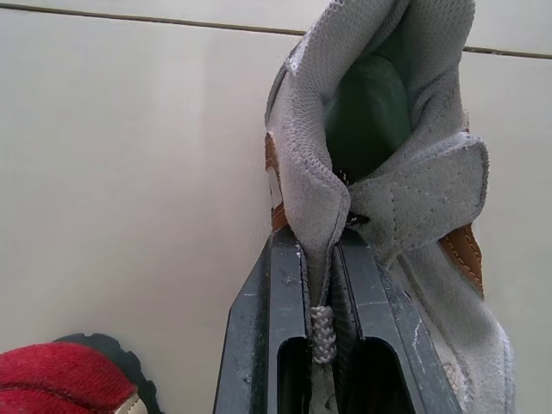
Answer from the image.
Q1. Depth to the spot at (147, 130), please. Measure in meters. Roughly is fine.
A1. 0.12 meters

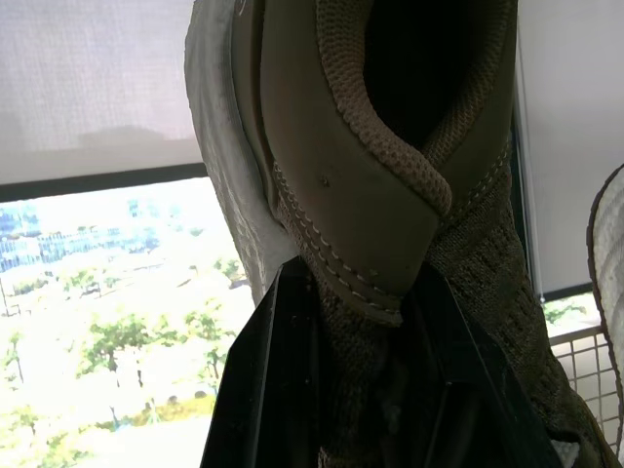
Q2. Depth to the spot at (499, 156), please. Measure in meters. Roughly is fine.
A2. 0.08 meters

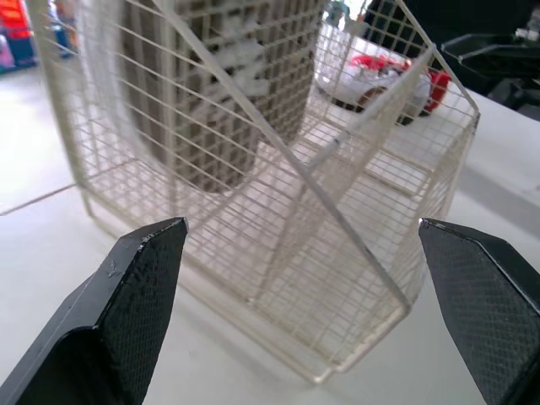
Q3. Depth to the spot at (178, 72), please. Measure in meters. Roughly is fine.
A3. 0.15 meters

